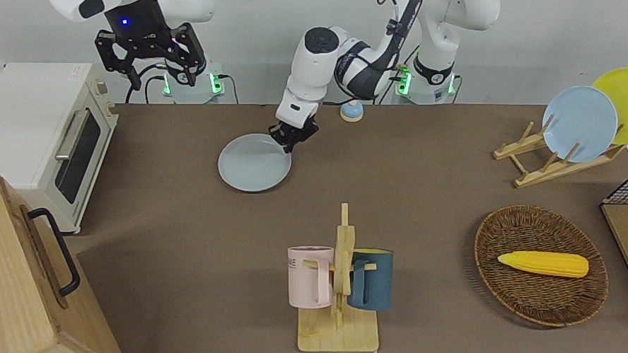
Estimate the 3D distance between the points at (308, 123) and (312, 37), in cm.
22.0
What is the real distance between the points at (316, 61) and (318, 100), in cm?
11.2
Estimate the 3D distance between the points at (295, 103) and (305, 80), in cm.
6.5
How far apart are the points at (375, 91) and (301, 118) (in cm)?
16.9
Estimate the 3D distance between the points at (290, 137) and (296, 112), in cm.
14.3
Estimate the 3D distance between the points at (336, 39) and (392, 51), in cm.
12.3
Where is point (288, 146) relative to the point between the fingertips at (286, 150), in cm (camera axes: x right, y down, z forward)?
0.6, -0.8, -3.4
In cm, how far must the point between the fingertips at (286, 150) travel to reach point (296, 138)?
7.1
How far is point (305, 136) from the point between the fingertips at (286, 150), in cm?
7.2
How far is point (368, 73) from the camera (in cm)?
89.2
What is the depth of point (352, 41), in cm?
91.8
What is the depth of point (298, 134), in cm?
106.1
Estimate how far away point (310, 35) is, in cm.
84.8
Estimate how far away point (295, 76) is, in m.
0.896
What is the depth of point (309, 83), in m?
0.887
